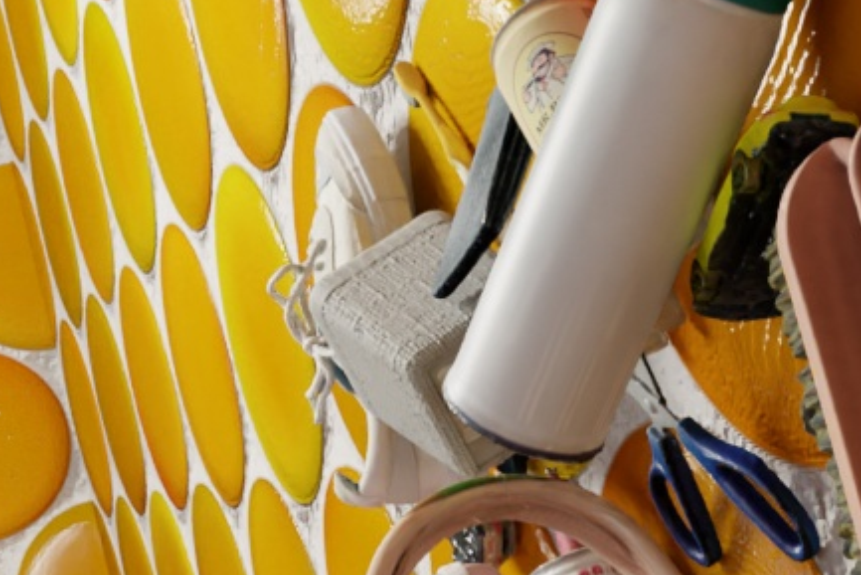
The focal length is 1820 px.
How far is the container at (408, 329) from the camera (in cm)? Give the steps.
Opposite edges: (370, 247), (503, 460)
True span ~ 12.5 cm
Span in the image = sqrt((503 - 370)**2 + (460 - 247)**2) = 251 px
Distance from the camera = focal length * true span / span in the image = 1820 * 12.5 / 251 = 90.6 cm
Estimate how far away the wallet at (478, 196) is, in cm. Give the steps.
Opposite edges: (502, 95), (437, 299)
True span ~ 9.9 cm
Span in the image = sqrt((502 - 437)**2 + (299 - 95)**2) = 214 px
Distance from the camera = focal length * true span / span in the image = 1820 * 9.9 / 214 = 84.2 cm
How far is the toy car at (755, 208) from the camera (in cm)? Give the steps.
Opposite edges: (813, 97), (719, 319)
True span ~ 8.7 cm
Span in the image = sqrt((813 - 719)**2 + (319 - 97)**2) = 241 px
Distance from the camera = focal length * true span / span in the image = 1820 * 8.7 / 241 = 65.7 cm
